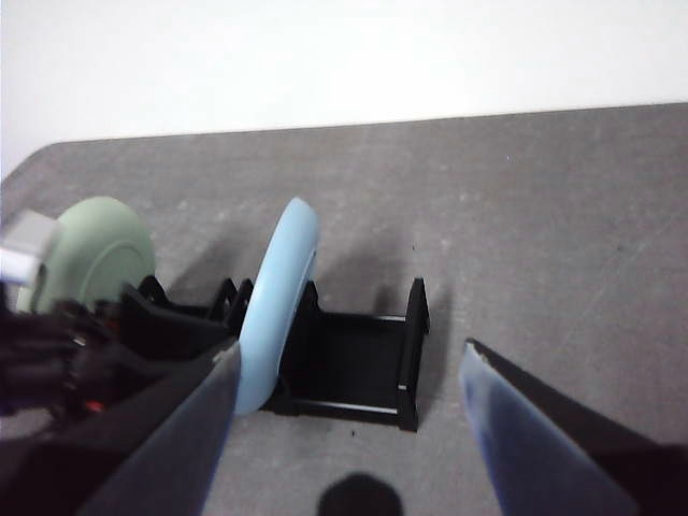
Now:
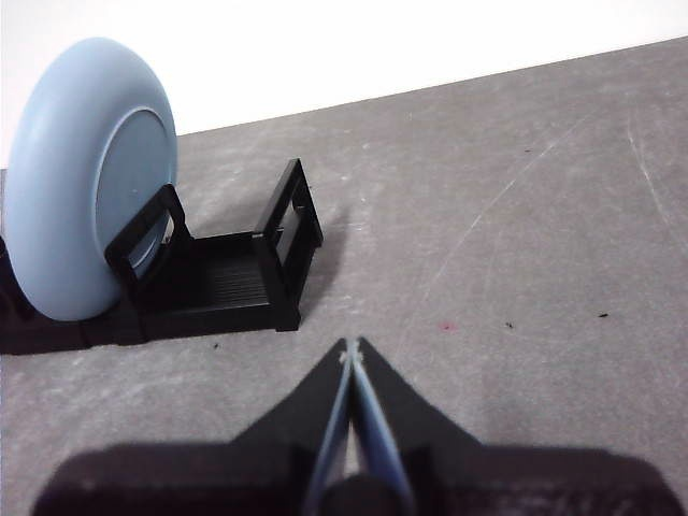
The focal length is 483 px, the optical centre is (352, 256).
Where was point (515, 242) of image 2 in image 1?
[599, 374]
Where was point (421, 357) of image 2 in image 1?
hidden
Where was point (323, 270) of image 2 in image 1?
[432, 366]
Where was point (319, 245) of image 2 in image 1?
[427, 333]
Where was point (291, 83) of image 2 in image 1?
[389, 94]
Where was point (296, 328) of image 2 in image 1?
[415, 430]
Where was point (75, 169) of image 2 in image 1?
[276, 342]
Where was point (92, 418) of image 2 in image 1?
[271, 487]
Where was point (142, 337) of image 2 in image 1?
[294, 413]
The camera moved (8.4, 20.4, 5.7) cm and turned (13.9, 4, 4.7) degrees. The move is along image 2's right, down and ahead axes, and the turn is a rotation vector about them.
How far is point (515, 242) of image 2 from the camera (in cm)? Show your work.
Same point in image 1: (599, 374)
Lens distortion: small
With the camera's turn undone = (599, 374) rotated by (-13.9, -4, -4.7) degrees = (591, 480)
Shift in y = 480 - 242 = 238 px
Pixels from centre = 480 - 256 = 224 px
Depth = (focal length * move down - pixels from centre * move ahead) / shift = (483 * 20.4 - 224 * 5.7) / 238 = (9853.2 - 1276.8) / 238 = 8576.4 / 238 = 36.0 cm
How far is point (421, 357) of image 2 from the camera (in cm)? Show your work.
Same point in image 1: hidden, so can't triangulate
Estimated depth ~ 28.7 cm
